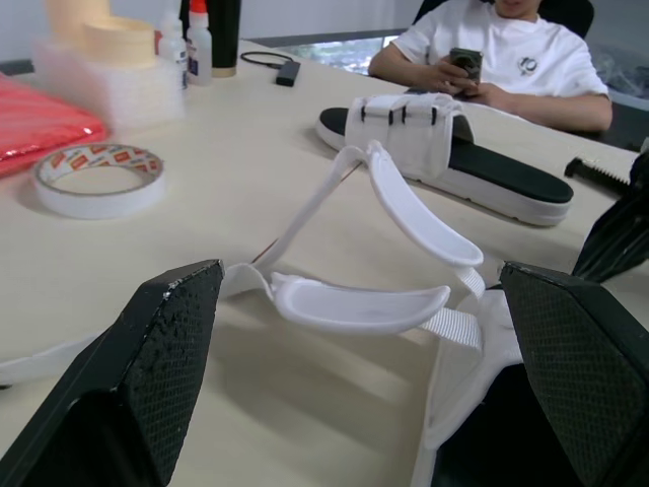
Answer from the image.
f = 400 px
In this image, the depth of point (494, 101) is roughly 956mm.
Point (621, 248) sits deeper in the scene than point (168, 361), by 143mm.
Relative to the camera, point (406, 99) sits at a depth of 366mm.
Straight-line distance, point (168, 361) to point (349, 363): 140mm.
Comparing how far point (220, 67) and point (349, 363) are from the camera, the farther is point (220, 67).
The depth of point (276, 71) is 618mm.
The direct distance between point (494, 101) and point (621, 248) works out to 858mm.
